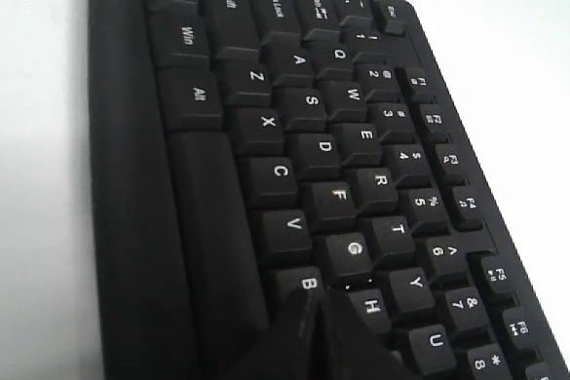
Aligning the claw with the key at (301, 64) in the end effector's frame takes 0.2 inches to the left and 2.5 inches up.
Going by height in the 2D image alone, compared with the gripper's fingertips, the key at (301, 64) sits higher.
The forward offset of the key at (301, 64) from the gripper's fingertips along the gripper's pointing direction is 3.4 inches.
